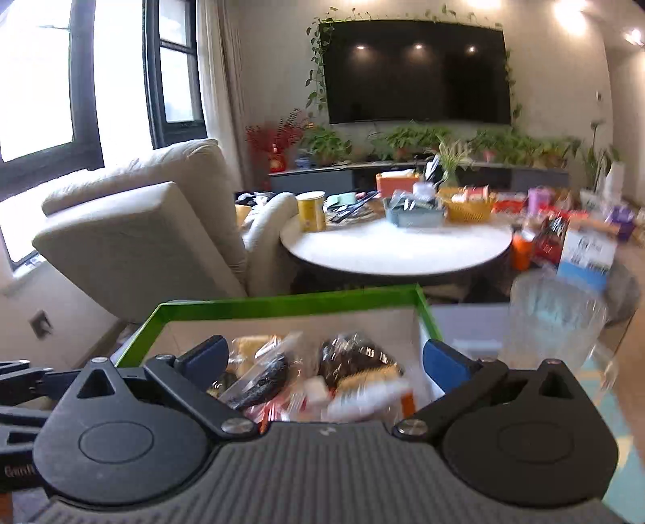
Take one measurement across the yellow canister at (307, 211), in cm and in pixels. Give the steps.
Physical size ≈ 7.9 cm
Edges: (298, 212), (323, 211)
Apparent size = √((323 - 298)² + (212 - 211)²) = 25 px
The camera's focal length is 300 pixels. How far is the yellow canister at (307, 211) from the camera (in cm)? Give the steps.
Depth = focal length · physical size / apparent size = 300 · 7.9 / 25 = 94.8 cm
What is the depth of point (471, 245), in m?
0.747
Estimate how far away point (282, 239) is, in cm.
92.8
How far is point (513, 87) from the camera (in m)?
1.843
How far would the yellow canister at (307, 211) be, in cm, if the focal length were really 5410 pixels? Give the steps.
Depth = focal length · physical size / apparent size = 5410 · 7.9 / 25 = 1709.6 cm
